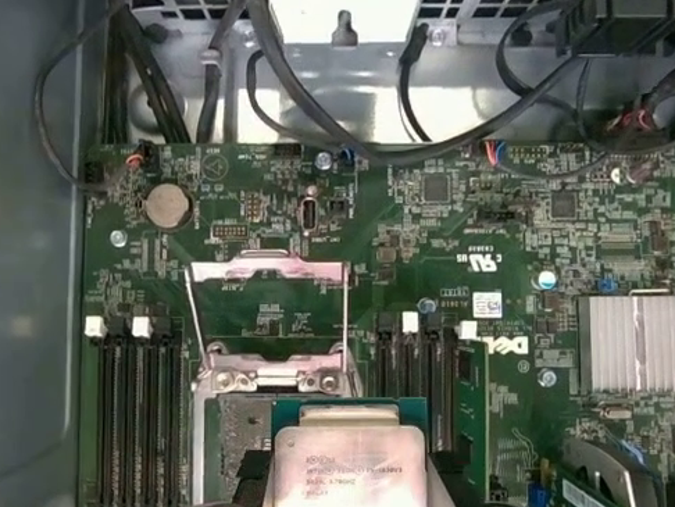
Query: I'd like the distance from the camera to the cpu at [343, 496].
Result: About 15.3 cm.
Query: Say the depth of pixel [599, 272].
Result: It's about 25.2 cm away.
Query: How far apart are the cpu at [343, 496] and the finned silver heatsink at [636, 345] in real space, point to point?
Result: About 15.6 cm apart.
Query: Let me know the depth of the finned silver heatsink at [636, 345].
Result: Somewhere near 23.9 cm.
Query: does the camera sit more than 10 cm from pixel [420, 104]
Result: yes
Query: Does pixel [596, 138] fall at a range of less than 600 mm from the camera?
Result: yes
